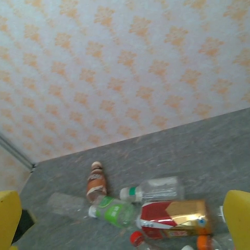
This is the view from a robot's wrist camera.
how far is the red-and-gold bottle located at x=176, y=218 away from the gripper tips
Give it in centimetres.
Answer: 36.5 centimetres
